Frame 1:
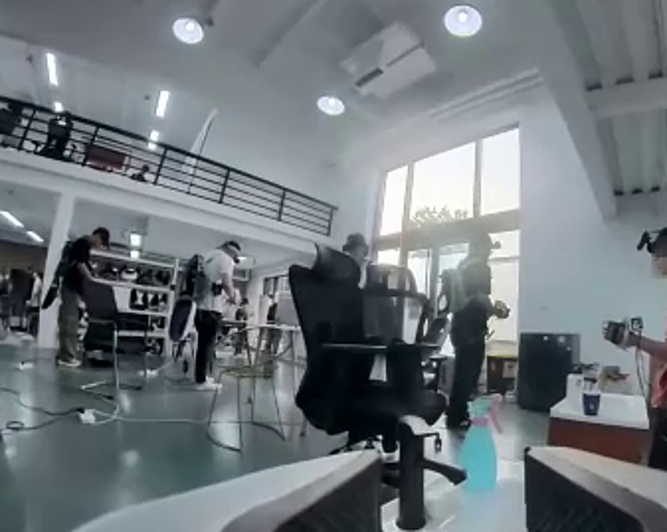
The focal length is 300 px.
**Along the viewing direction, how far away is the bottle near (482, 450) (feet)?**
1.5

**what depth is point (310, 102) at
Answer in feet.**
20.7

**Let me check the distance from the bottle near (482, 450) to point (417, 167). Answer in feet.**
19.2

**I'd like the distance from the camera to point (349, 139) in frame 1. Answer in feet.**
22.1

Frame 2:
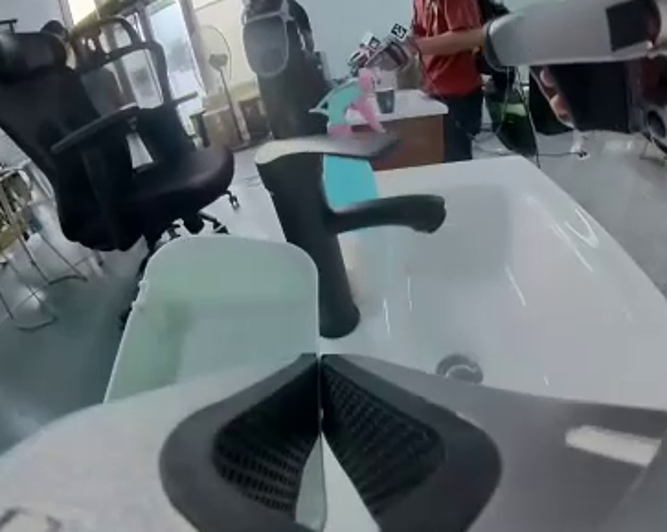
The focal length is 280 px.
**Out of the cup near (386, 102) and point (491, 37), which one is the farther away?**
cup near (386, 102)

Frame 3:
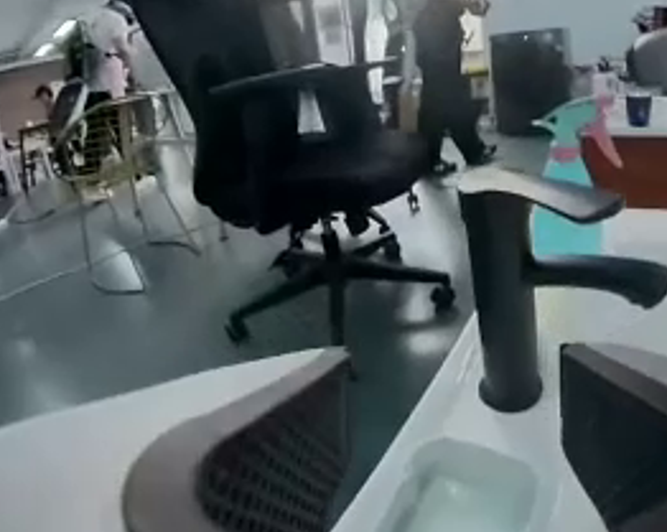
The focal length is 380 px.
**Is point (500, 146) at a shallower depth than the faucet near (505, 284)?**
No.

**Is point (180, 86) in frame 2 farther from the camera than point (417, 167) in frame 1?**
No.

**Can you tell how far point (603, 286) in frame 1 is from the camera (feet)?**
8.1

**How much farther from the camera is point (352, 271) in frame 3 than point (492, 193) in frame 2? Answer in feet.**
2.5

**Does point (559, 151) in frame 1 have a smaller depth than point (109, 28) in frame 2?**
No.

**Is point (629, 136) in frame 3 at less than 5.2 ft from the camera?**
Yes.

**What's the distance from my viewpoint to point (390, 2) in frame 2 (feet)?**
7.4

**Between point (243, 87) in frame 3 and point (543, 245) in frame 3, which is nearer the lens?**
point (543, 245) in frame 3

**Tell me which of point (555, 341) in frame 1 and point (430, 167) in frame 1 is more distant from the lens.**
point (430, 167) in frame 1

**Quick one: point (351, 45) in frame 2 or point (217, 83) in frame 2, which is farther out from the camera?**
point (217, 83) in frame 2

